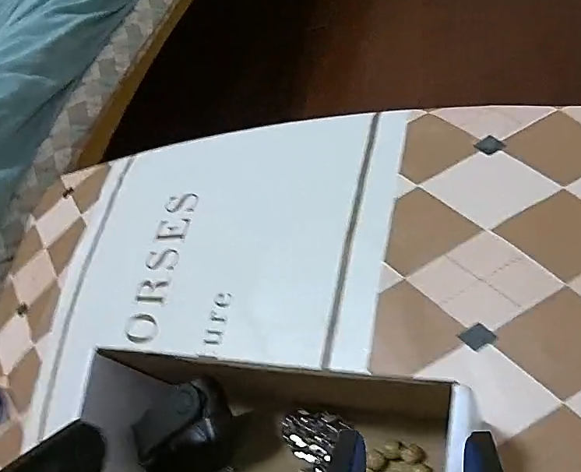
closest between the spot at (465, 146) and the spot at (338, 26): The spot at (465, 146)
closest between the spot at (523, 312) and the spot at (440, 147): The spot at (523, 312)
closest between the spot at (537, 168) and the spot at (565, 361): The spot at (565, 361)
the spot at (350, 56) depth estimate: 110.5 centimetres
